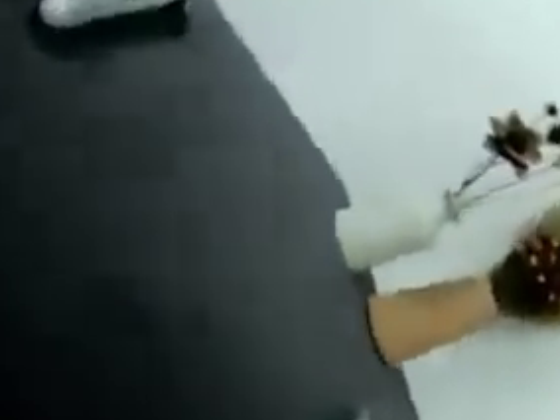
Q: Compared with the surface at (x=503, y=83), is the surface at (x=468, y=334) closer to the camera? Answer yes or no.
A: yes
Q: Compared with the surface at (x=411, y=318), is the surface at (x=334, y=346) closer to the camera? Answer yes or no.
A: yes
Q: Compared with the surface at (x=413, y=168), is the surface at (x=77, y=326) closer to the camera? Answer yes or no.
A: yes
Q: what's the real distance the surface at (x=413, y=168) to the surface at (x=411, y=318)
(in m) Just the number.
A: 0.278
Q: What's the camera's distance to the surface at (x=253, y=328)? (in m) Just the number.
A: 0.190
